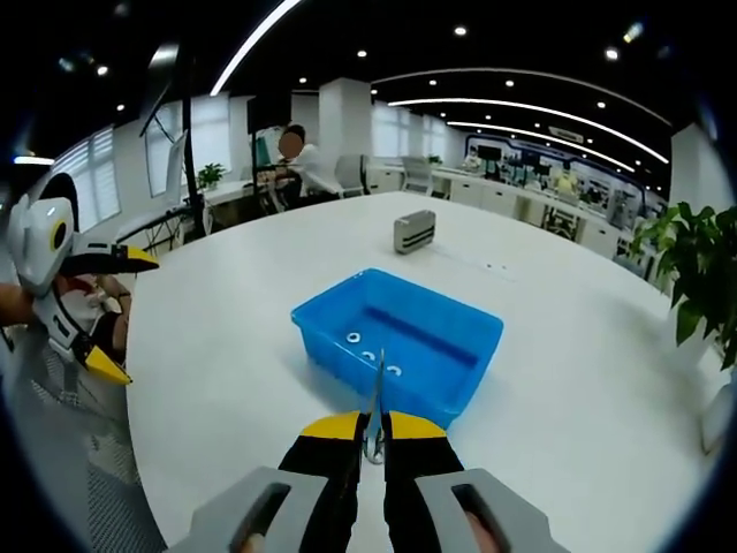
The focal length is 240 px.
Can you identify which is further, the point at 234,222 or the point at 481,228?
the point at 234,222

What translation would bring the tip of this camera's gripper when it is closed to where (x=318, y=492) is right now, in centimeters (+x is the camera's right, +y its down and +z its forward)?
(-1.8, -1.1, -7.9)

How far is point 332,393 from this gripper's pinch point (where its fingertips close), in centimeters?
9.3

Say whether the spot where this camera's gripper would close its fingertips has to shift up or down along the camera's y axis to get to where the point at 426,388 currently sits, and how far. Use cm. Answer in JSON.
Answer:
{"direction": "down", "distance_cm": 2.5}

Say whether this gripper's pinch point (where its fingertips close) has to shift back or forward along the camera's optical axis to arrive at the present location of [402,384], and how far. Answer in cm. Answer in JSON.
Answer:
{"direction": "forward", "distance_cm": 3.2}

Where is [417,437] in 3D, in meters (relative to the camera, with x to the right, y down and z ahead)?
(0.017, 0.052, 0.077)

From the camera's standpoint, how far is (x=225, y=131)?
3130 millimetres

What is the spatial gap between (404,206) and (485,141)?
594.9cm

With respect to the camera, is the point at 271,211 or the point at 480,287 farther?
the point at 271,211

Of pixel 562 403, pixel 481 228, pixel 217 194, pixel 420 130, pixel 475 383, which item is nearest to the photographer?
pixel 475 383

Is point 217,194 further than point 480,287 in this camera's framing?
Yes

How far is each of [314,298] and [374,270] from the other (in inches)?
3.32

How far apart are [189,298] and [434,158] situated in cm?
606.4

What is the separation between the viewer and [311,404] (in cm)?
19.3

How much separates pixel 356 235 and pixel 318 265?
16.6 centimetres

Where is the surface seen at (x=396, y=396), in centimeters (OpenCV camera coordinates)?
(1.9, 7.5, 16.6)

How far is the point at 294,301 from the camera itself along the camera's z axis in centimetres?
32.5

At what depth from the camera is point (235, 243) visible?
0.529 metres

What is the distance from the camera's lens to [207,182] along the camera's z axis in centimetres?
233.6

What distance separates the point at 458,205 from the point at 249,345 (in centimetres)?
93.8

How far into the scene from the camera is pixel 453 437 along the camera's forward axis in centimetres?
16.7

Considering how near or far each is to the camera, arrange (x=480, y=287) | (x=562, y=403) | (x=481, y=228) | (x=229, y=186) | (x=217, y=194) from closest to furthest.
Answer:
(x=562, y=403) → (x=480, y=287) → (x=481, y=228) → (x=217, y=194) → (x=229, y=186)

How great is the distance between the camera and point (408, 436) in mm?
79

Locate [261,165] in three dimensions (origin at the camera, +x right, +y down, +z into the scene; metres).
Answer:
(-0.864, -1.023, 1.599)

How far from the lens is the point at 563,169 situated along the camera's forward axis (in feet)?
10.001

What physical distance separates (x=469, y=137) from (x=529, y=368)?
22.086ft

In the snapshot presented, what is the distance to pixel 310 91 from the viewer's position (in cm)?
364.1
